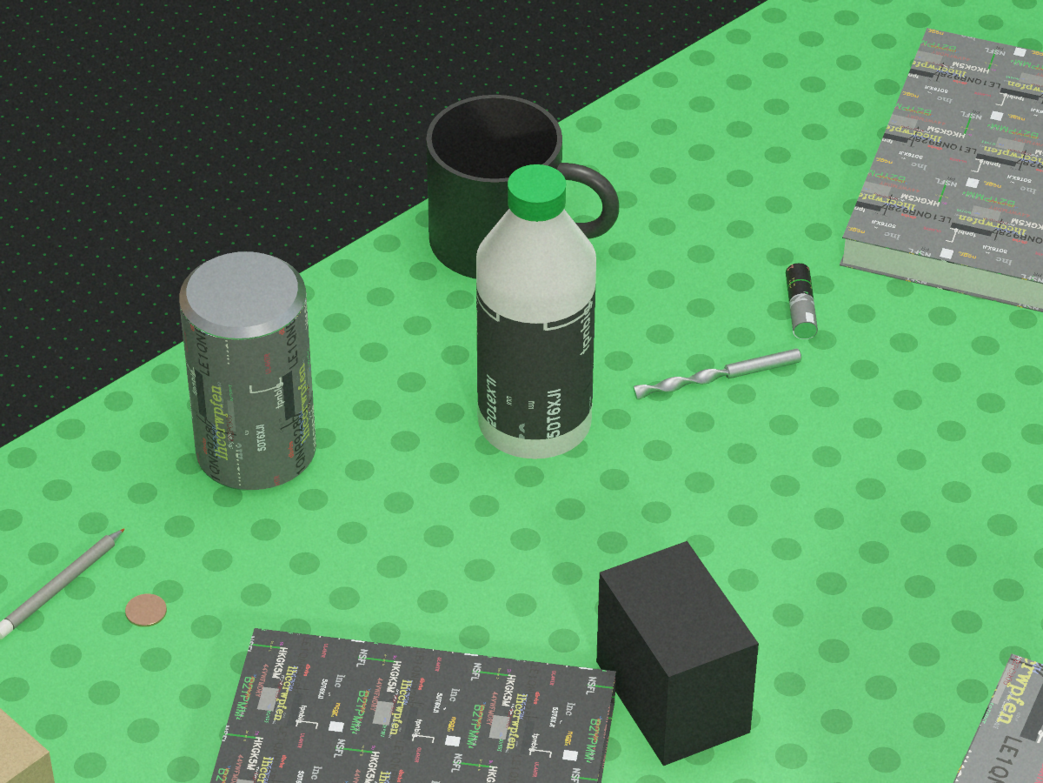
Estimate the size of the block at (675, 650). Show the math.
Physical size ≈ 10.4 cm
Endpoints: (620, 564), (732, 738)
Size in pixels = √((732 - 620)² + (738 - 564)²) = 207 px
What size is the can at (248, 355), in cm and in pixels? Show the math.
Physical size ≈ 13.2 cm
Endpoints: (238, 253), (262, 490)
Size in pixels = √((262 - 238)² + (490 - 253)²) = 238 px
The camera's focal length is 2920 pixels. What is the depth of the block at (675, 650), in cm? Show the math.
Distance = focal length · physical size / size in pixels = 2920 · 10.4 / 207 = 146.7 cm
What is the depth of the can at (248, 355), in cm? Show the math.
Distance = focal length · physical size / size in pixels = 2920 · 13.2 / 238 = 161.9 cm
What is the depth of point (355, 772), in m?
1.417
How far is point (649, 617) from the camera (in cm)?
142.9
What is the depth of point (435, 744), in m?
1.429
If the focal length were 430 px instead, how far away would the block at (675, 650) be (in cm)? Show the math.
Distance = focal length · physical size / size in pixels = 430 · 10.4 / 207 = 21.6 cm
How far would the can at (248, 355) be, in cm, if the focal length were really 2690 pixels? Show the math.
Distance = focal length · physical size / size in pixels = 2690 · 13.2 / 238 = 149.2 cm
